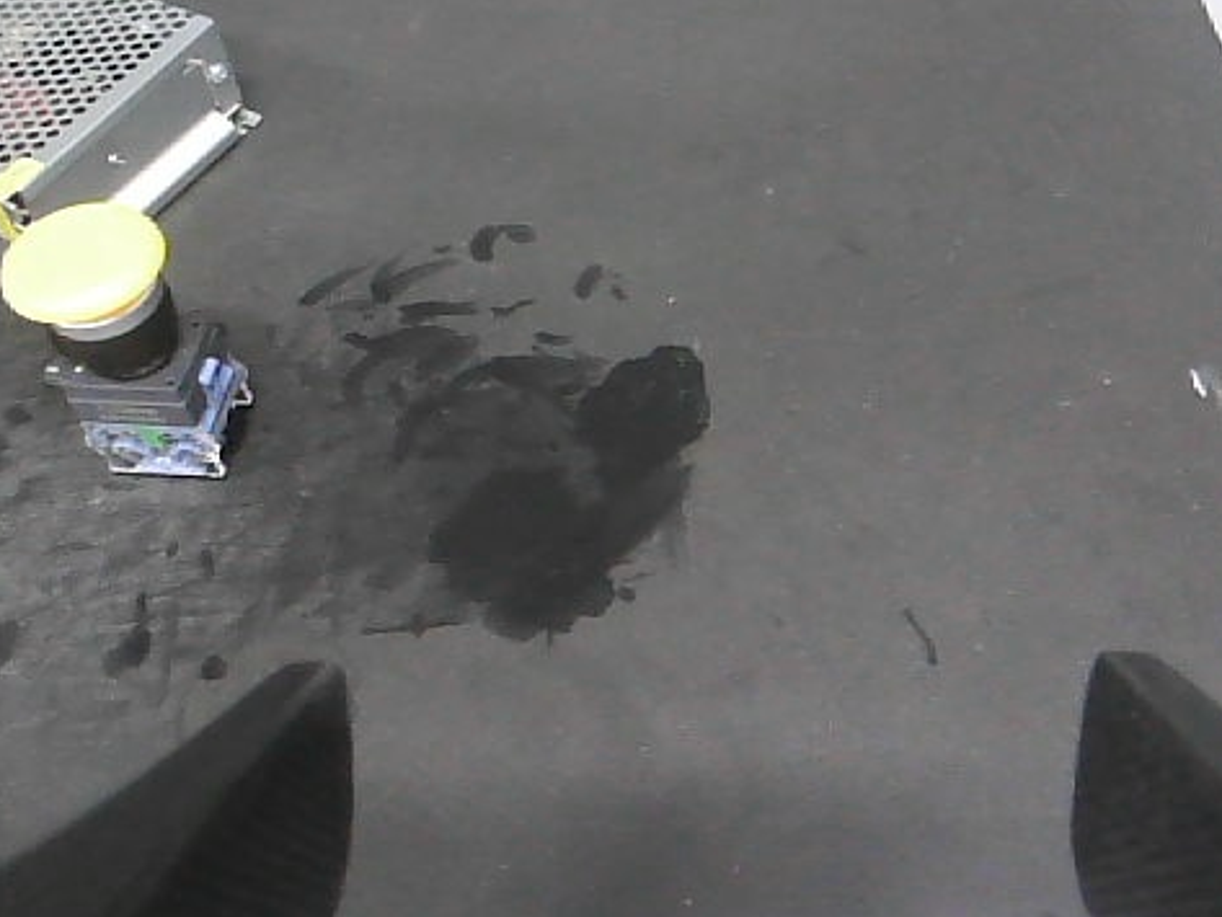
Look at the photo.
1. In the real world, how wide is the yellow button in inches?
1.5 in
